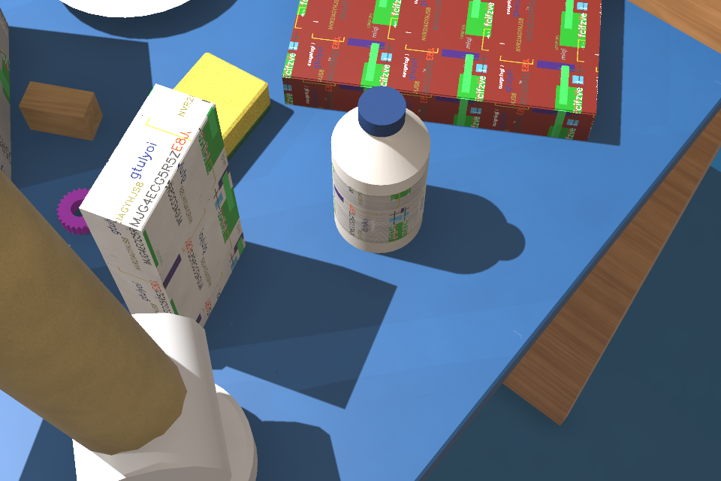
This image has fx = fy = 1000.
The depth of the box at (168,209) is 562 mm.
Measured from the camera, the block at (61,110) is 748 mm away.
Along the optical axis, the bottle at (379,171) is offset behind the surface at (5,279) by 289 mm.
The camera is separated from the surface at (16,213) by 350 mm.
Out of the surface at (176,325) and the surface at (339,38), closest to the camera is the surface at (176,325).
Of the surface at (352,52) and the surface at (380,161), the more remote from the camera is the surface at (352,52).
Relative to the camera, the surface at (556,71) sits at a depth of 760 mm.
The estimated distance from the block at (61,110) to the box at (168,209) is 233 mm.
